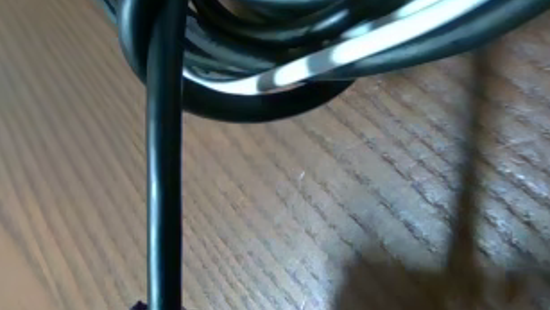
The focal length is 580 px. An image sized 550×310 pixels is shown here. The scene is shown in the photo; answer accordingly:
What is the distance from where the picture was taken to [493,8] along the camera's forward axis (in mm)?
80

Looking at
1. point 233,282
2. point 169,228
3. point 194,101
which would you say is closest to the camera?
point 169,228

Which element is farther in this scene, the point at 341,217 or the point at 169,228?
the point at 341,217

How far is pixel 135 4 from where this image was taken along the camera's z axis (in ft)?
0.25

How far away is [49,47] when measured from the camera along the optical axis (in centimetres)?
18.1

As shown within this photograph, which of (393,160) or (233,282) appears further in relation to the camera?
(233,282)

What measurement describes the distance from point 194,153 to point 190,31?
38 millimetres

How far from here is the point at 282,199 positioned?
11.7cm

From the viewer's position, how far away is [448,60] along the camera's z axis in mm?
97

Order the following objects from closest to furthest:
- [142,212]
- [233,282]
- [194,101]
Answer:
[194,101]
[233,282]
[142,212]

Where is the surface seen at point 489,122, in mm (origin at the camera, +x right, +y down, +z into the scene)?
(31, -5, 93)

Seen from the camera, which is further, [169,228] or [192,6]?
[192,6]

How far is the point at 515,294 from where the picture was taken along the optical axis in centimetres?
9.0

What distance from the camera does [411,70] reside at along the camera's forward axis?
0.10 m

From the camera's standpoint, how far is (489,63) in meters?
0.09

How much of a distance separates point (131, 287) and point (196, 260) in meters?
0.03

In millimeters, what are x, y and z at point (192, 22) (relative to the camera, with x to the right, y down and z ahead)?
(-15, -24, 104)

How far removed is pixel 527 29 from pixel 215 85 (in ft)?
0.15

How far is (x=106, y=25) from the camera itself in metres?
0.16

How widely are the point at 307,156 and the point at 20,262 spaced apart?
130mm

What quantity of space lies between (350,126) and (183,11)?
0.04 metres

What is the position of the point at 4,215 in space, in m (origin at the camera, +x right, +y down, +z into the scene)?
(-0.100, 0.023, 0.202)

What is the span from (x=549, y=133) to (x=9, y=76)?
178mm
